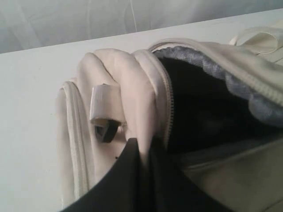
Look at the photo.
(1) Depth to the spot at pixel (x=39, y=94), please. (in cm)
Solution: 49.6 cm
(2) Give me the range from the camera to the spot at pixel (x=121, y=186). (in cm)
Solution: 7.2 cm
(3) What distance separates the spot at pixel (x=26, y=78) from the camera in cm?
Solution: 54.7 cm
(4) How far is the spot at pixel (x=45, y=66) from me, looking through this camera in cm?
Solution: 58.0 cm
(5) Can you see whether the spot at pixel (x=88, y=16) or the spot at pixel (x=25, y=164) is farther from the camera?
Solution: the spot at pixel (x=88, y=16)
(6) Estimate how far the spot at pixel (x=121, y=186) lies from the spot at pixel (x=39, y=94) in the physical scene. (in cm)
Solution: 47.9 cm
